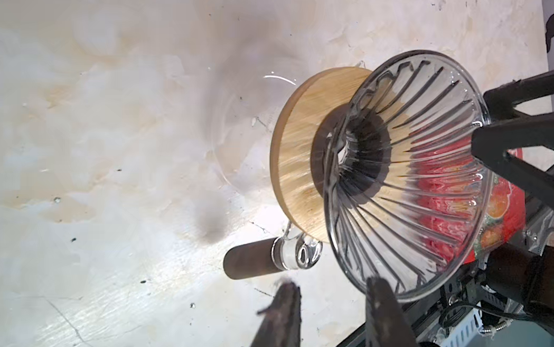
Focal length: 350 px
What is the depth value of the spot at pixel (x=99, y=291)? About 11.3 inches.
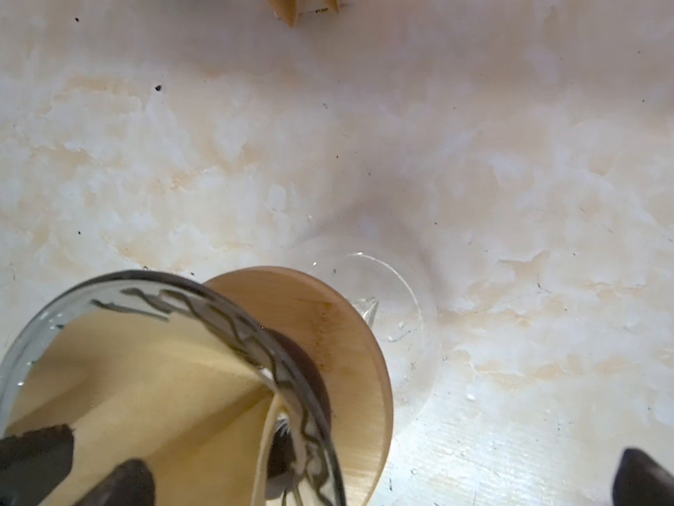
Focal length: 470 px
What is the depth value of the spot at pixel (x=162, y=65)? About 13.0 inches.
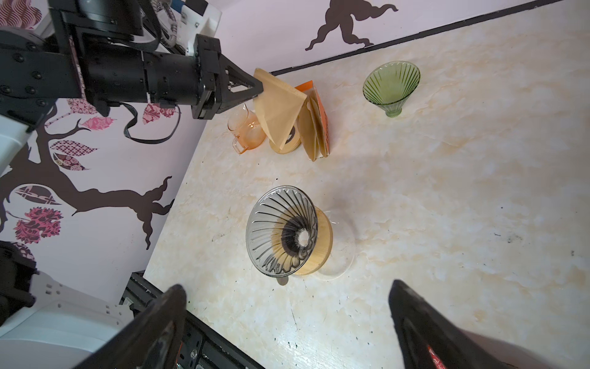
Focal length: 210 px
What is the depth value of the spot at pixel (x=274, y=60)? About 28.2 inches.
